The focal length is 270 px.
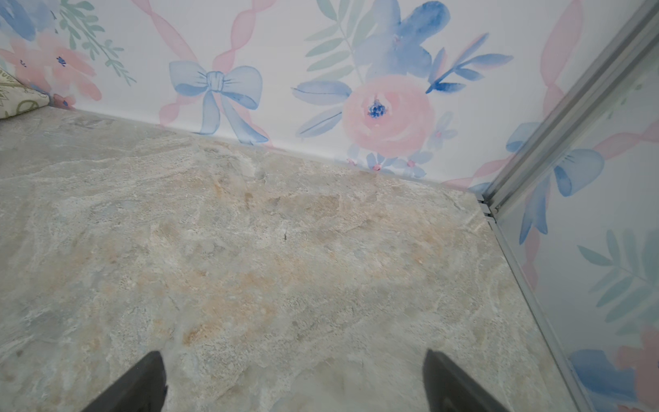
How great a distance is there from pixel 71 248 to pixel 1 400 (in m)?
0.13

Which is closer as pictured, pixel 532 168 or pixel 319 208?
pixel 319 208

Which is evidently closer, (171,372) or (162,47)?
(171,372)

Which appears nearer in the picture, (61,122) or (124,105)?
(61,122)

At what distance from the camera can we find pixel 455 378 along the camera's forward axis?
82 millimetres

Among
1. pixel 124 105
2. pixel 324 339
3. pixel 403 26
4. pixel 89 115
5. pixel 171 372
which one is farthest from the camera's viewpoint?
pixel 124 105

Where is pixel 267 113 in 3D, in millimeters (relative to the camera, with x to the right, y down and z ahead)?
(-104, -141, 435)

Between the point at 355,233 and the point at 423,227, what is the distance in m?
0.11

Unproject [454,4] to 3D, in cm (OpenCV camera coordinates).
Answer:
(14.6, -22.6, 35.1)

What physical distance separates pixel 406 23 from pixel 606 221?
13.22 inches

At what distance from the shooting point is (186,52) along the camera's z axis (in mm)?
373

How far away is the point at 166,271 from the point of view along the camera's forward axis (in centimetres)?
26.8

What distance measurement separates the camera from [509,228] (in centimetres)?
51.2

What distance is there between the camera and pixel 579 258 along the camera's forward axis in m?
0.40

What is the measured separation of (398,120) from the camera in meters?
0.45

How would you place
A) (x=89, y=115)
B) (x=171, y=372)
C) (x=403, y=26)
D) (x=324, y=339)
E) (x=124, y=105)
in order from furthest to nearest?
(x=124, y=105), (x=89, y=115), (x=403, y=26), (x=324, y=339), (x=171, y=372)

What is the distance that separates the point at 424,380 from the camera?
100mm

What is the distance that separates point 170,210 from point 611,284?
531 millimetres

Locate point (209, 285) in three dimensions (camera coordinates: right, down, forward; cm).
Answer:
(-12.7, 7.9, 27.2)

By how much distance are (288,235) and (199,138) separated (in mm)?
223

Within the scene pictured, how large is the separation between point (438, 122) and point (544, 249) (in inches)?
9.20

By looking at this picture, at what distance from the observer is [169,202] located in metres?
0.32

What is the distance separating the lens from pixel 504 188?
50.3 cm
